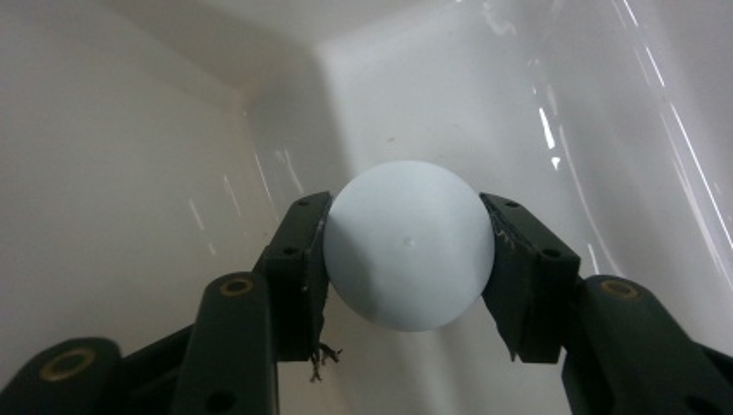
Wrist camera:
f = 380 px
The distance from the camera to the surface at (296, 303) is 7.5 centimeters.
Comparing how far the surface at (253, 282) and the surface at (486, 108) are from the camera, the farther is the surface at (486, 108).
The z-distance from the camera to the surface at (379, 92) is 14.8 centimeters.
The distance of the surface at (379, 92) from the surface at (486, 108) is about 4.2 centimeters.
